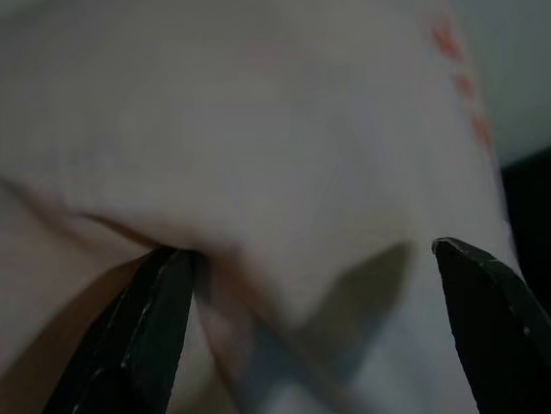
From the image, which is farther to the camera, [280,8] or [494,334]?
[280,8]

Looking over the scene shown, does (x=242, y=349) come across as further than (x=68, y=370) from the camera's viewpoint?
Yes

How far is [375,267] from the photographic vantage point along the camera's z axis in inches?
4.99

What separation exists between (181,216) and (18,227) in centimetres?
3.6

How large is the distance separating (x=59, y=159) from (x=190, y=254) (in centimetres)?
3.6

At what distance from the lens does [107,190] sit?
8.8cm

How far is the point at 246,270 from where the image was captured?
103 mm

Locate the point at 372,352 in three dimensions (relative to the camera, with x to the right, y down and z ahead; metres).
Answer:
(0.029, 0.043, 0.116)

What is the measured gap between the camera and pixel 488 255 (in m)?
0.091

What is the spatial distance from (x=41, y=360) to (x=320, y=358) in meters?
0.069

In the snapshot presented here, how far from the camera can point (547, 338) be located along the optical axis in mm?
68

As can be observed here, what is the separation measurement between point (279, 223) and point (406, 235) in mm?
42

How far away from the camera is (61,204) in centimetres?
8.7

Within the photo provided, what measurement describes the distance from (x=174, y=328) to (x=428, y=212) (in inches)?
3.32

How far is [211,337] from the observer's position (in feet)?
0.351

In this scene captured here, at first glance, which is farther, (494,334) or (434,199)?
(434,199)

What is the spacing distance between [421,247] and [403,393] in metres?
0.046

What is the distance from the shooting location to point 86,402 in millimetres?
65

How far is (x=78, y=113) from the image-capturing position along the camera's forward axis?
0.086 m

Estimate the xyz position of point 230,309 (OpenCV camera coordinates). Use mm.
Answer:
(-12, 27, 105)

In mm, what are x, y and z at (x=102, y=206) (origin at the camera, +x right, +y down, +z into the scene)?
(-38, 0, 89)
